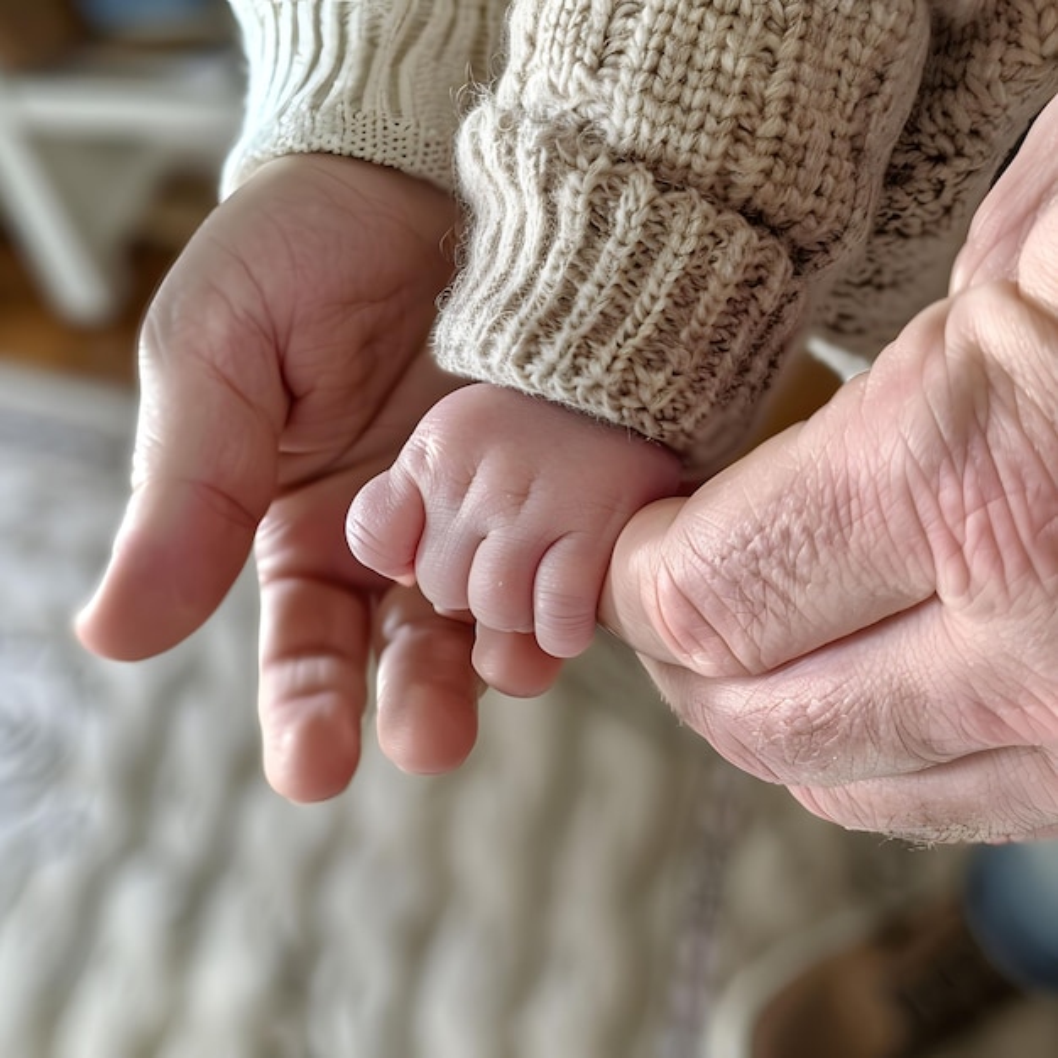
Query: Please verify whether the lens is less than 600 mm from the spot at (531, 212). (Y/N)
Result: Y
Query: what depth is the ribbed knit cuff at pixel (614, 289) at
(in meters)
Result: Close to 0.325 m.
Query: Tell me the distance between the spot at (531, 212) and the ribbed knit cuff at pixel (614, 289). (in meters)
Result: Somewhere around 0.022 m.
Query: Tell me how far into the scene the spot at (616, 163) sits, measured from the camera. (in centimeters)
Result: Maybe 32.1 cm.
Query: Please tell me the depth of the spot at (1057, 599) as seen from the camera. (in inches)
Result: 11.0 in from the camera.
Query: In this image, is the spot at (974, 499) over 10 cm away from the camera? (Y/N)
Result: Y
